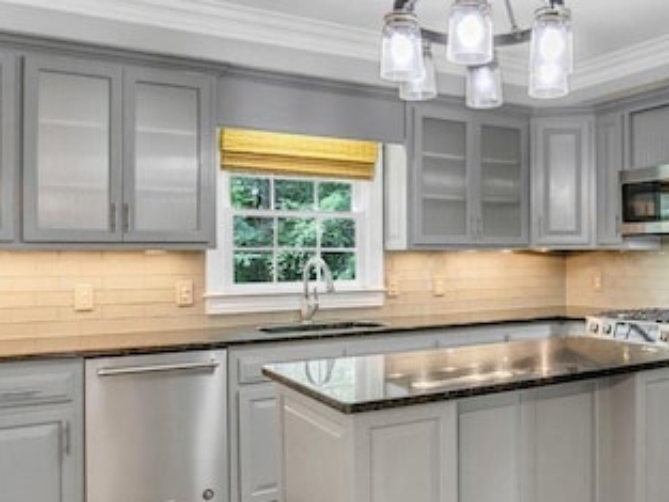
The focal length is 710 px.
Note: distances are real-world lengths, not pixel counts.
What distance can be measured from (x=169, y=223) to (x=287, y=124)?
874 mm

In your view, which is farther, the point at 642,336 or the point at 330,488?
the point at 642,336

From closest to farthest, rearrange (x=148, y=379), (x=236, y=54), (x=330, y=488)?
1. (x=330, y=488)
2. (x=148, y=379)
3. (x=236, y=54)

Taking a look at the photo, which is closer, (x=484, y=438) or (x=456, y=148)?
(x=484, y=438)

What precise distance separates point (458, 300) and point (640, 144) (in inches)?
62.3

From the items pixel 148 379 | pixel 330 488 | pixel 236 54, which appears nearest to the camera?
pixel 330 488

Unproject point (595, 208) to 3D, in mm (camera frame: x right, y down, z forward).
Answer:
(1749, -286, 4556)

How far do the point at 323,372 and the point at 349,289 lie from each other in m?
2.09

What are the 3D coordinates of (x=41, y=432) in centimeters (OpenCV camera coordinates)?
(-119, 75, 312)

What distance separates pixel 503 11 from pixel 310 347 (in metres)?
2.16

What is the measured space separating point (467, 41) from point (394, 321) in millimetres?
2561

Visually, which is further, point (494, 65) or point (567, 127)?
point (567, 127)

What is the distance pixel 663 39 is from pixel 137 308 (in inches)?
139

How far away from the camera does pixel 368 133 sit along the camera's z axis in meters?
4.26

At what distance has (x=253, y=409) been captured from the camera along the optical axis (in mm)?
3511

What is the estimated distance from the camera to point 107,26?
3747mm

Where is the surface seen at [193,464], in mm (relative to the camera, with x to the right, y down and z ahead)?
(-640, 996, 3417)

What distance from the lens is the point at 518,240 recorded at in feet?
15.4

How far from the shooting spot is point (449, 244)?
447cm

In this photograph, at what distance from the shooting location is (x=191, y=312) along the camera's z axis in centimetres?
399

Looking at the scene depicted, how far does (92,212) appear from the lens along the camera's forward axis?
11.5 ft

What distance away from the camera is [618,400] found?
8.04 feet

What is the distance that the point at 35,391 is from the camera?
3103 millimetres
